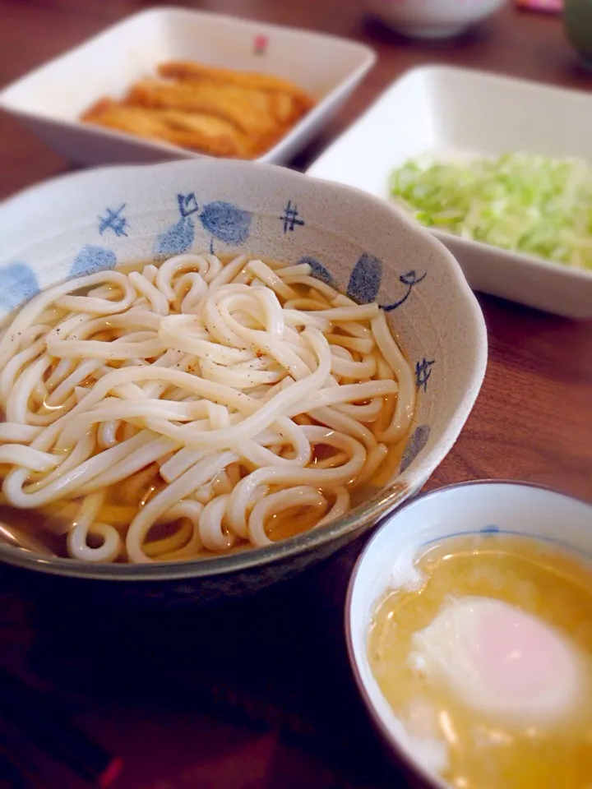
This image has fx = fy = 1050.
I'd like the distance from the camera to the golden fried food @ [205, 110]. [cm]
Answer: 49.5 cm, roughly.
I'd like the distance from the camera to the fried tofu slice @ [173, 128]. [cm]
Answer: 48.6 cm, roughly.
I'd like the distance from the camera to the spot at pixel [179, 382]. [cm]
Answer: 35.7 cm, roughly.
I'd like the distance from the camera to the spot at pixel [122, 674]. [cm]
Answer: 31.7 cm, roughly.
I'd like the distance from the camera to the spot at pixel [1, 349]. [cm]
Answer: 37.4 cm, roughly.
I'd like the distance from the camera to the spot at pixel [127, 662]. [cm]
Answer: 31.9 cm, roughly.
